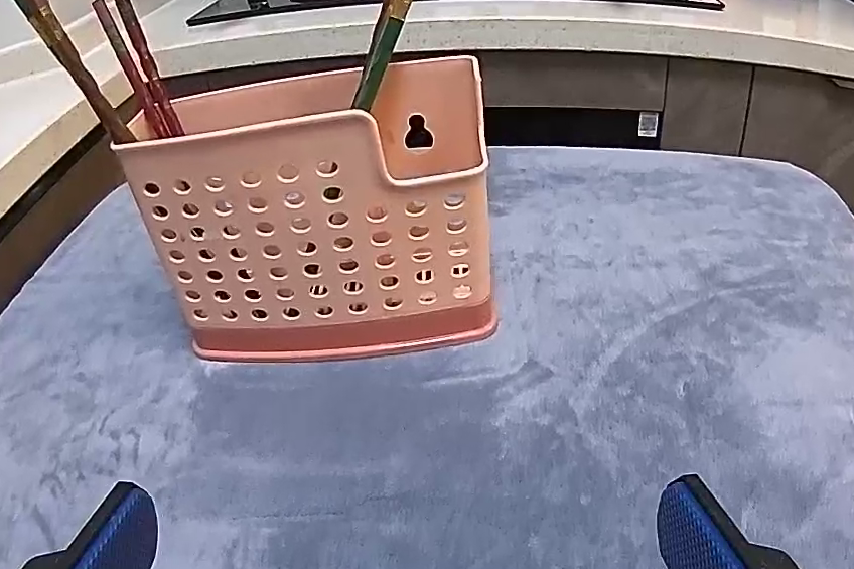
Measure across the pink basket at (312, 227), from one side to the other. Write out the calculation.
Actual span: about 15.9 cm
Edge pixels: (292, 78), (330, 358)
Span in the image = sqrt((330 - 292)^2 + (358 - 78)^2) = 283 px
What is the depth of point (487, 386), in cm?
32.7
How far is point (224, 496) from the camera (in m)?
0.289
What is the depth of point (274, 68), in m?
0.738
